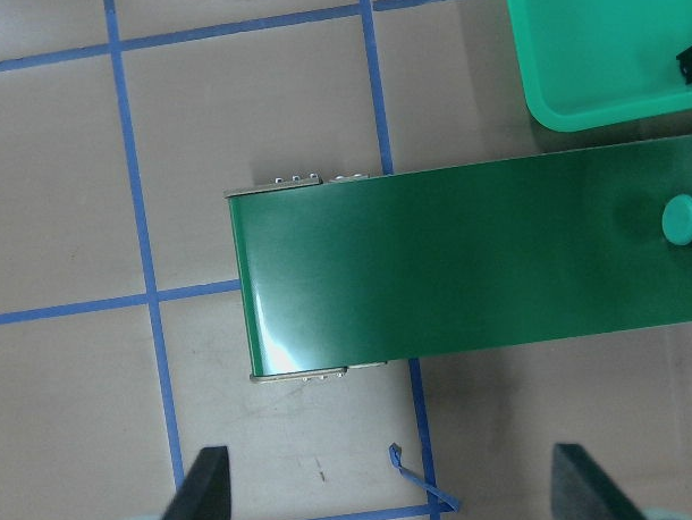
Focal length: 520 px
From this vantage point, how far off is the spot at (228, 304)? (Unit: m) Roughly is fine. 0.51 m
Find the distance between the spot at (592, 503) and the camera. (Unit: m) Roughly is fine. 0.12 m
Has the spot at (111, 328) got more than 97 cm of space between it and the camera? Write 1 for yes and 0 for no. 0
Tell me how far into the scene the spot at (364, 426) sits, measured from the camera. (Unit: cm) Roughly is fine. 50 cm
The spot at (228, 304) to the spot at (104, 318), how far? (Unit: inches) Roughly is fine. 5 in
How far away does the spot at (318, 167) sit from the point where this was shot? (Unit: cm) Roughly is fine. 50 cm
